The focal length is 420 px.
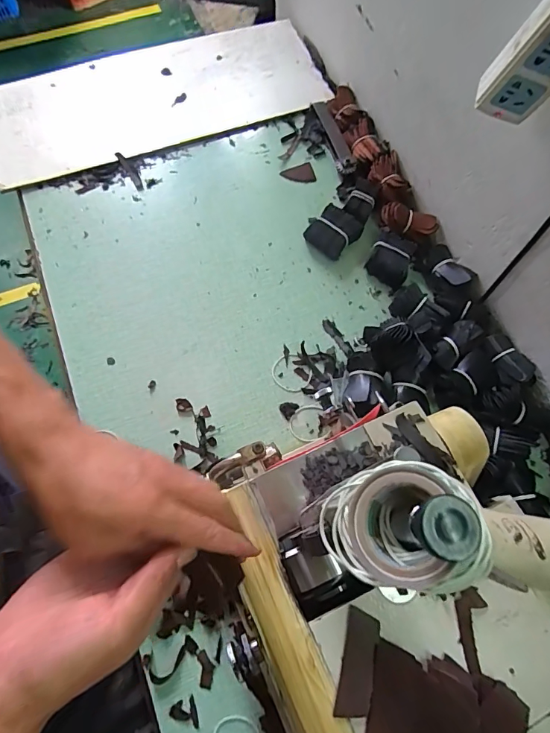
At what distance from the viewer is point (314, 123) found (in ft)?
2.28

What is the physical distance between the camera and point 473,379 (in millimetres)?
532

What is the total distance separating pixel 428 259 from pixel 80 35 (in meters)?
2.26

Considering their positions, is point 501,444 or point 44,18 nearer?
point 501,444

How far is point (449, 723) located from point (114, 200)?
0.70 metres

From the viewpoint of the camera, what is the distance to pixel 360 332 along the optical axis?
1.903 feet

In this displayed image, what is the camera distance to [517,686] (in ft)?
1.05

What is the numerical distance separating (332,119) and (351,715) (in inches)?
29.82

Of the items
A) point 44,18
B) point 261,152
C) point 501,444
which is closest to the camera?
point 501,444

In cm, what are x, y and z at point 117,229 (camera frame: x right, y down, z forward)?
(-22.9, -20.0, 61.5)

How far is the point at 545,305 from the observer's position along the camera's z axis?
0.48m

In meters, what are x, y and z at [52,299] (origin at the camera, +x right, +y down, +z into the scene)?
(-0.299, -0.090, 0.569)

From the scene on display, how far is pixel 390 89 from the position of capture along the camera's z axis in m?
0.61

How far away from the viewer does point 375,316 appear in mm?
589

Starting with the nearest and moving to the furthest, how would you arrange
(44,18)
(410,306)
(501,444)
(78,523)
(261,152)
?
(78,523) → (501,444) → (410,306) → (261,152) → (44,18)

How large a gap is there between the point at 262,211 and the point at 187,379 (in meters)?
0.29

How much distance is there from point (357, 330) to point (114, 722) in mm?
520

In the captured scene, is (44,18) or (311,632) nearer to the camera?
(311,632)

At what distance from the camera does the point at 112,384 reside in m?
0.54

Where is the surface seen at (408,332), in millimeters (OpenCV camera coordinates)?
(159, -40, 503)

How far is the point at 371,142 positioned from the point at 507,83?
30.7cm

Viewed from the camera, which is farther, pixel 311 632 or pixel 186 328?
pixel 186 328

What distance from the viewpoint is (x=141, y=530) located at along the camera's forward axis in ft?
0.85
